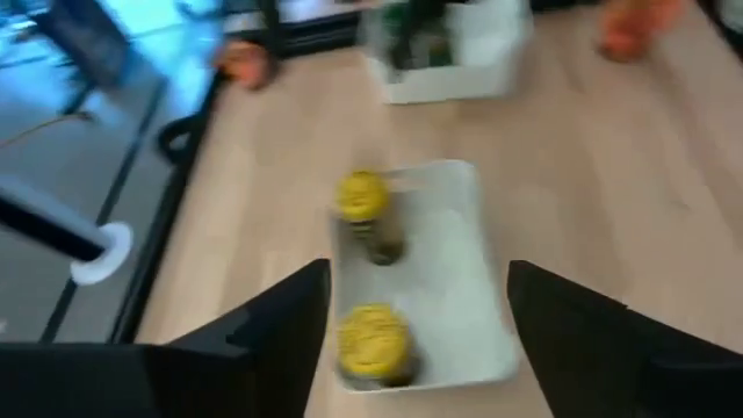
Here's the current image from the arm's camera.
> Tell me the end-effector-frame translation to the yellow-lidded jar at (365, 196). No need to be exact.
0.02 metres to the left, 0.04 metres down, 0.21 metres forward.
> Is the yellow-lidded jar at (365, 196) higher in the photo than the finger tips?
Yes.
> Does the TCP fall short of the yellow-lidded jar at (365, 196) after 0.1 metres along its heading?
Yes.
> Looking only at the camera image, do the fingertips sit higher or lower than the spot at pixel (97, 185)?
Lower.
